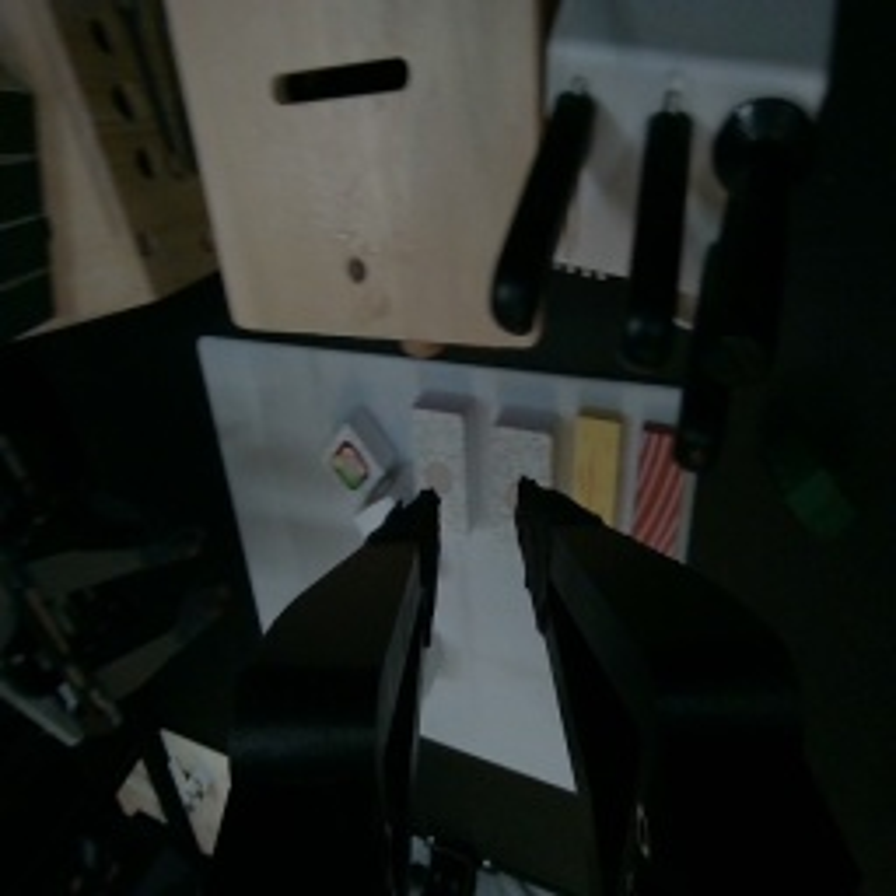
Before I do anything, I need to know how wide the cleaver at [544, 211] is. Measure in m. Roughly 0.011 m
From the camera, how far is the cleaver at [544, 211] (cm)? Roughly 13.8 cm
